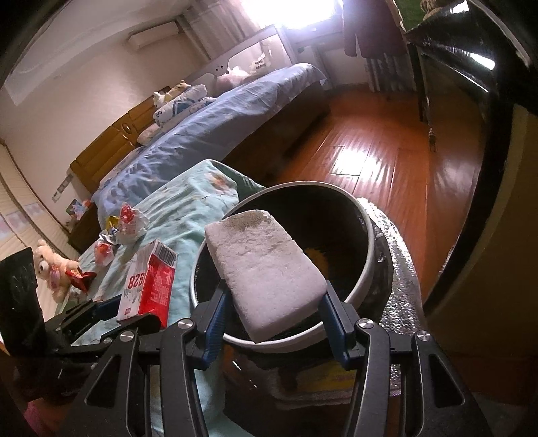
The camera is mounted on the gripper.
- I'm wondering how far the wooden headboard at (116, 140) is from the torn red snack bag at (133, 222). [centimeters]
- 258.0 cm
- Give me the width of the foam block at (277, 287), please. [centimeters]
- 4.5 cm
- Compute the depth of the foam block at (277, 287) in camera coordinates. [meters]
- 0.101 m
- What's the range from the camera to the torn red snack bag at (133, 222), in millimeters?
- 304 mm
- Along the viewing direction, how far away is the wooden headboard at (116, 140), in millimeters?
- 1866 mm
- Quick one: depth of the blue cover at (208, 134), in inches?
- 30.4 in
